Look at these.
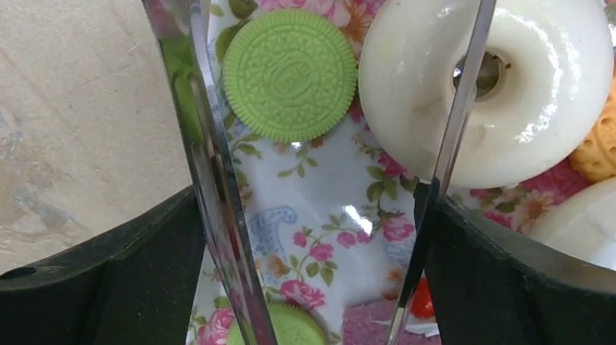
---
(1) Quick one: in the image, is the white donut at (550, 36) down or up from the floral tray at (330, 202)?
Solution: Up.
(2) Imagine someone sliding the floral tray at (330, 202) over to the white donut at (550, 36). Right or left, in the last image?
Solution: Right.
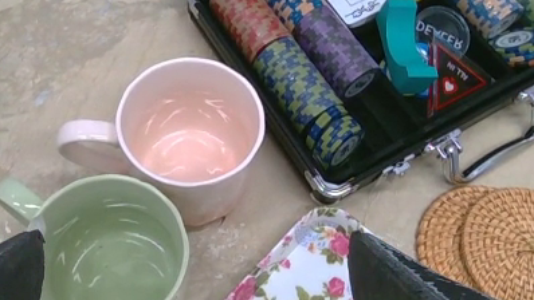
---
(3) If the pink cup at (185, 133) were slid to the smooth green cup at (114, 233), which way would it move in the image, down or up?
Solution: Down.
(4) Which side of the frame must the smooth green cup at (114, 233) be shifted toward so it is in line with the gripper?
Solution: Right.
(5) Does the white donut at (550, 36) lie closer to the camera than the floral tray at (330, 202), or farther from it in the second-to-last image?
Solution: Closer.
